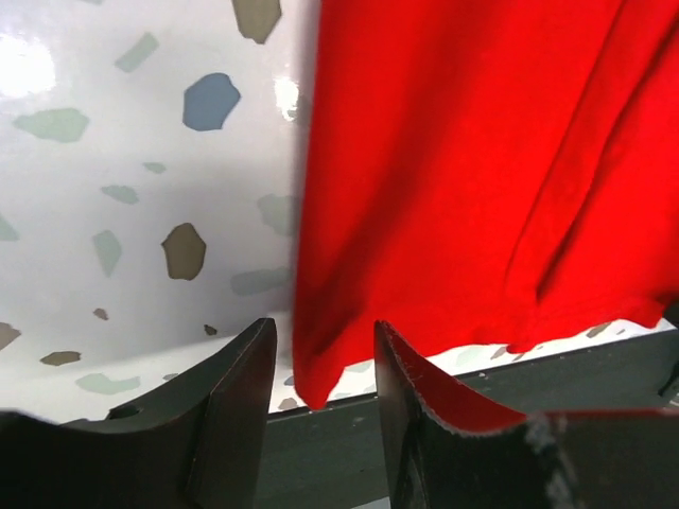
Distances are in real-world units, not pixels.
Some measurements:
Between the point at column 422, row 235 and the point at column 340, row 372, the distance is 66 millimetres.
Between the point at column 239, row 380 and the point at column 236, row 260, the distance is 50 millimetres.
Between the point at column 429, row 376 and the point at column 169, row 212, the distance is 81 millimetres.
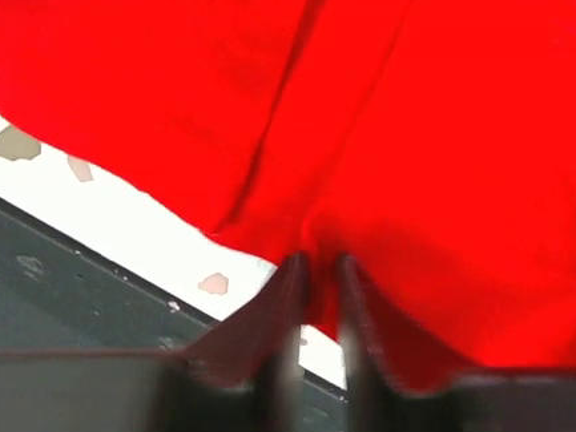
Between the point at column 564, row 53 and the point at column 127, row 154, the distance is 113 millimetres.
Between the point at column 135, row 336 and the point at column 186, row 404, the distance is 150 millimetres.
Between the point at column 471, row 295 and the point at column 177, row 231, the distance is 88 millimetres.
